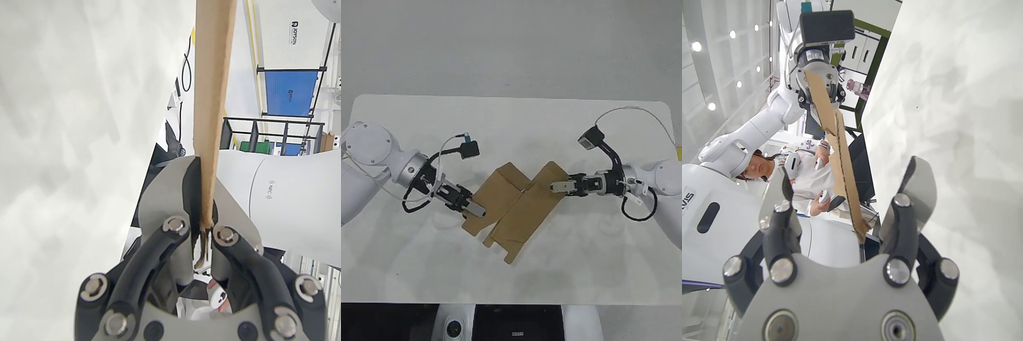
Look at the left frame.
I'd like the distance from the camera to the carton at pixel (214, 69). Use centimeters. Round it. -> The carton at pixel (214, 69) sits about 8 cm away.
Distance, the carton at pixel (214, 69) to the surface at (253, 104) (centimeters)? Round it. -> Just about 396 cm.
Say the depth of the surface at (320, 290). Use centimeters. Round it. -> Roughly 6 cm.
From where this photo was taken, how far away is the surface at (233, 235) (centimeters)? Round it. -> Approximately 9 cm.
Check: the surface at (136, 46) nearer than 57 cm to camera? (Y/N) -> Y
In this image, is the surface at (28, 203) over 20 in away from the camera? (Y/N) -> N
